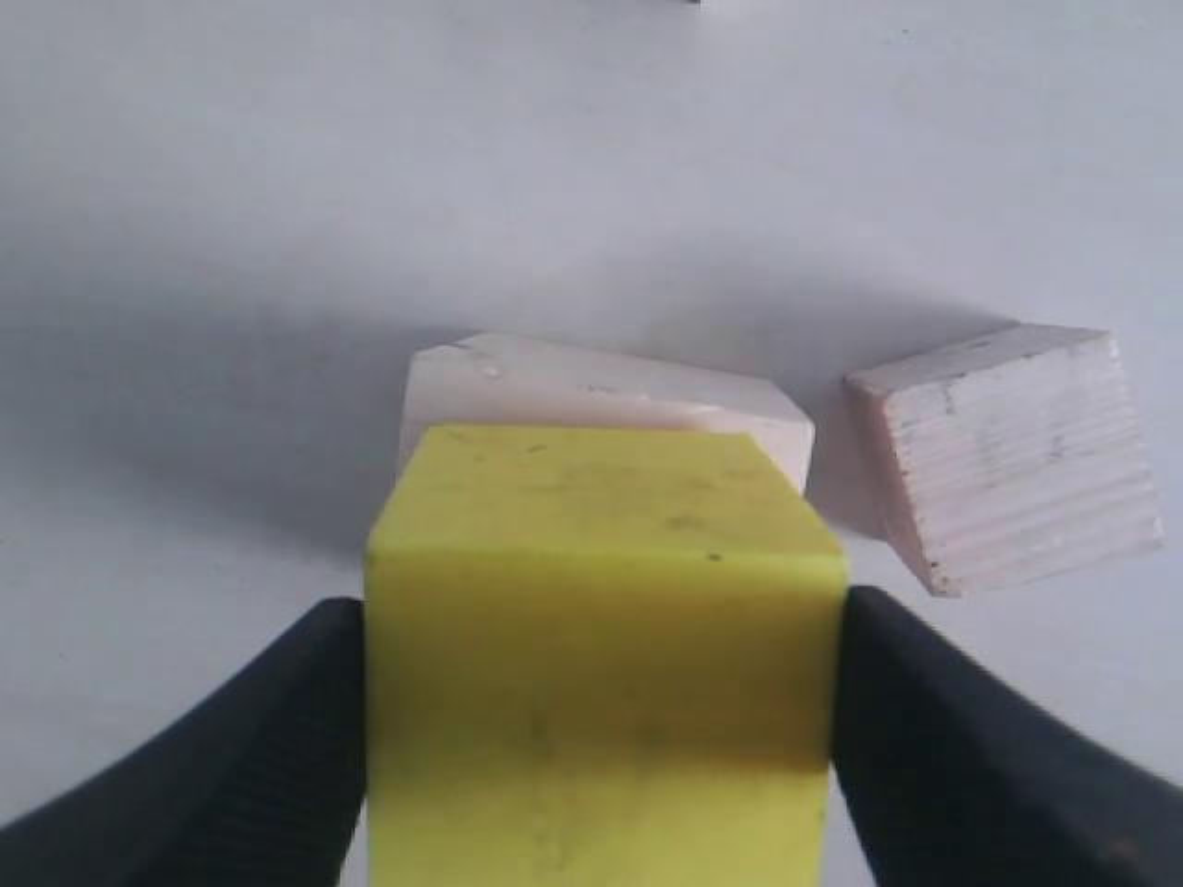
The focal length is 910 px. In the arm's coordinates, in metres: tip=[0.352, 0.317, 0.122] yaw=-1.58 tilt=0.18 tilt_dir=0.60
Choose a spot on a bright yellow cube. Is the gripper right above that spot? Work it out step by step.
Bright yellow cube: at (605, 608)
Going straight down, the gripper lands at: (600, 661)
Error right in the picture ≈ 0.001 m
Error up in the picture ≈ 0.014 m
Picture right, in the arm's axes = (cos(yaw), sin(yaw)) = (cos(-1.58), sin(-1.58)) = (-0.009, -1.000)
Picture up, in the arm's axes = (-sin(yaw), cos(yaw)) = (1.000, -0.009)
Move = error right × picture right + error up × picture up = 0.001 × (-0.009, -1.000) + 0.014 × (1.000, -0.009) = (0.014, -0.001) m
Goal = tip + move = (0.352, 0.317) + (0.014, -0.001) = (0.366, 0.316) m
Distance to move = √(0.014² + (-0.001)²) = 0.014 m
Lined up (within 0.02 m)? 0.014 < 0.02, so yes
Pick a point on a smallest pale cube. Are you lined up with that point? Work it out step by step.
Smallest pale cube: at (1004, 448)
Going straight down, the gripper lands at: (600, 661)
Error right in the picture ≈ 0.081 m
Error up in the picture ≈ 0.011 m
Picture right, in the arm's axes = (cos(yaw), sin(yaw)) = (cos(-1.58), sin(-1.58)) = (-0.009, -1.000)
Picture up, in the arm's axes = (-sin(yaw), cos(yaw)) = (1.000, -0.009)
Move = error right × picture right + error up × picture up = 0.081 × (-0.009, -1.000) + 0.011 × (1.000, -0.009) = (0.010, -0.081) m
Goal = tip + move = (0.352, 0.317) + (0.010, -0.081) = (0.362, 0.236) m
Distance to move = √(0.010² + (-0.081)²) = 0.082 m
Lined up (within 0.02 m)? 0.082 ≥ 0.02, so no
